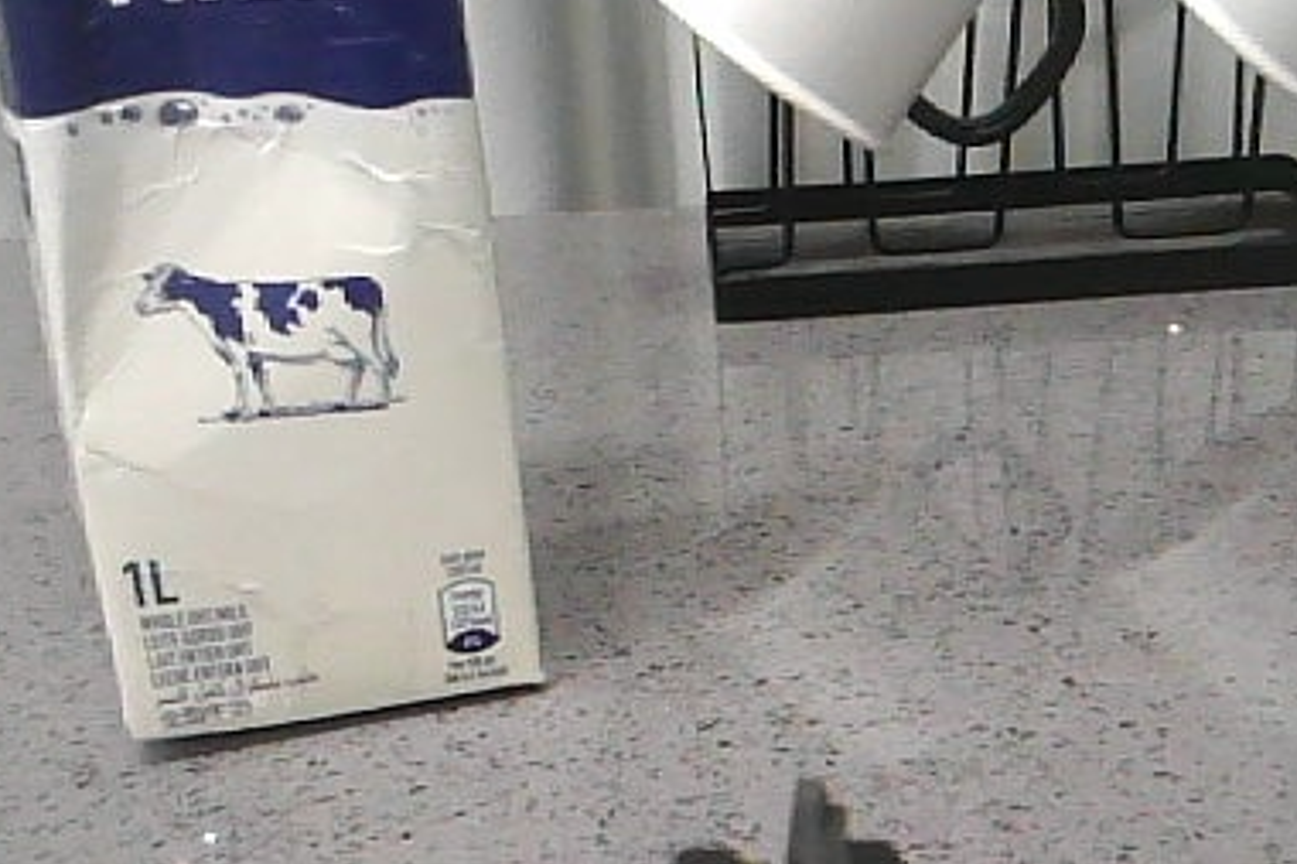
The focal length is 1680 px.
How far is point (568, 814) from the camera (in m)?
0.284
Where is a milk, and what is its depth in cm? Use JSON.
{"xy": [230, 5], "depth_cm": 26.0}
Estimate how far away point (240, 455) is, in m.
0.284
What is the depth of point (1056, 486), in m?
0.405
